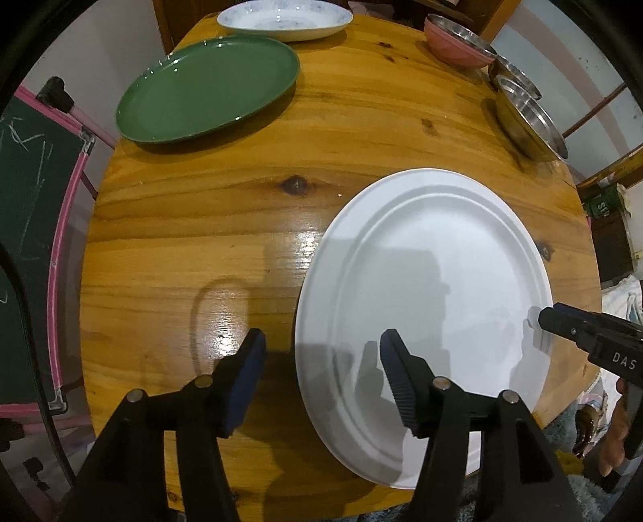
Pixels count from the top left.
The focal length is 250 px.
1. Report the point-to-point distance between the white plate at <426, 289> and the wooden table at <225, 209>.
14.2 cm.
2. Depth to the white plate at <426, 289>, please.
15.3 cm.
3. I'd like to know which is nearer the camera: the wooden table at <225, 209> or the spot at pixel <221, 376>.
The spot at pixel <221, 376>.
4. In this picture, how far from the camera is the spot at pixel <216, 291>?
13.8 cm.
